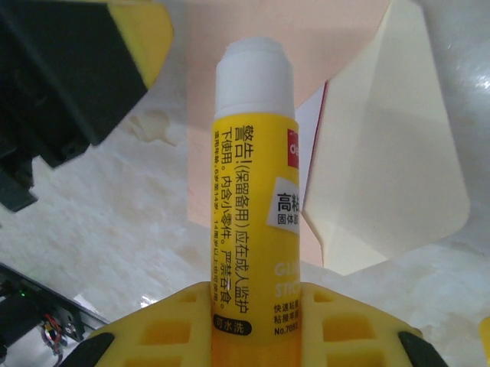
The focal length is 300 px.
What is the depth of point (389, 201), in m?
0.170
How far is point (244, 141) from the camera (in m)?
0.076
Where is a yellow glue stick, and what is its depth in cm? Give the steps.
Pixel: (256, 288)
Edges: (212, 202), (298, 202)
Apparent size = 298 − 212 = 86 px
True size ≈ 2.3 cm
Distance from the camera = focal length × true size / apparent size = 300 × 2.3 / 86 = 8.0 cm
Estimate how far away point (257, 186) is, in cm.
7.5
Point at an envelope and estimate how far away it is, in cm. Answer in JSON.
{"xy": [387, 195], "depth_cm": 16.9}
